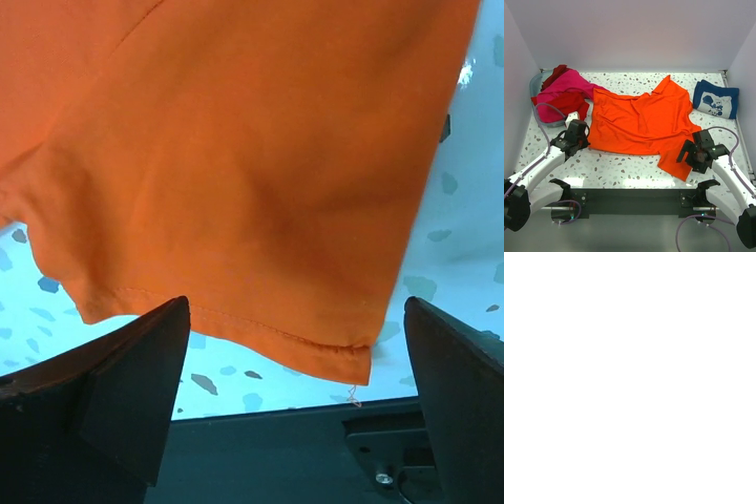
I need to line up with the sleeve hem @ (272, 331). How far sideways?
Left 12 mm.
How far forward must the end effector still travel before its fingertips come level with the sleeve hem @ (272, 331)?
Options: 30 mm | 18 mm
18 mm
